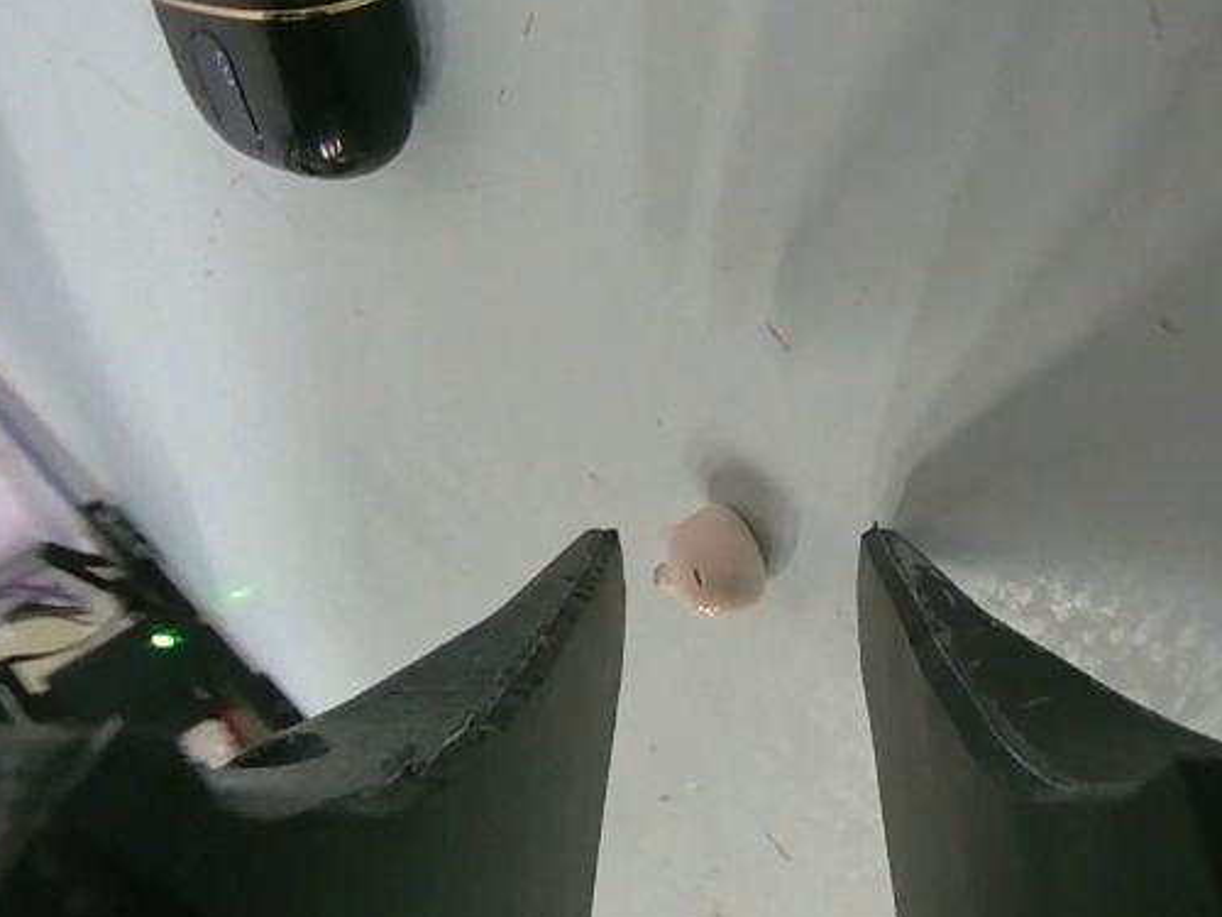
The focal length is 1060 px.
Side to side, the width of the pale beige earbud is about 1.7 centimeters.
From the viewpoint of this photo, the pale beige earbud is 17.5 centimeters away.
